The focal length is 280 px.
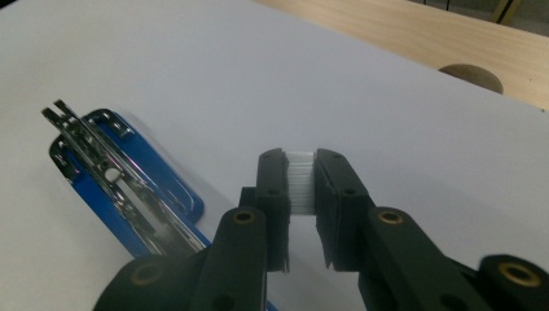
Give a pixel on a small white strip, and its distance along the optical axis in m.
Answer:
(299, 180), 0.101 m

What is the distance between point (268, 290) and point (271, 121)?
11.3 centimetres

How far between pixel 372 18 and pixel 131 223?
281 mm

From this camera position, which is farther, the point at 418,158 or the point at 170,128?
the point at 170,128

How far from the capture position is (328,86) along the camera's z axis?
0.215 metres

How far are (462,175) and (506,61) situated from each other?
0.444 feet

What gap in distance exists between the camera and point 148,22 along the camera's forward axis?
308mm

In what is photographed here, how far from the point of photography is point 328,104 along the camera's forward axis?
0.206m

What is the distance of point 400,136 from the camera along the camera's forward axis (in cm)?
18.2

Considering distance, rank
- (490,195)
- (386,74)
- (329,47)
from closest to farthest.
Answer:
1. (490,195)
2. (386,74)
3. (329,47)

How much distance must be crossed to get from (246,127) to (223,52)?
0.308ft

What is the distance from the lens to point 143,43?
11.34 inches

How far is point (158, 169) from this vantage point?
18.9 centimetres

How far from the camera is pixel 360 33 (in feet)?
0.902

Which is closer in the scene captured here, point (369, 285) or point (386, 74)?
point (369, 285)

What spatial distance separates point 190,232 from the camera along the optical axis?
5.34 inches

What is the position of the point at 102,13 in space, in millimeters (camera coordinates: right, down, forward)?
(-206, -170, 336)

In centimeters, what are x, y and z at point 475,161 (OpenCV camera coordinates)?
(11.9, 0.4, 16.5)
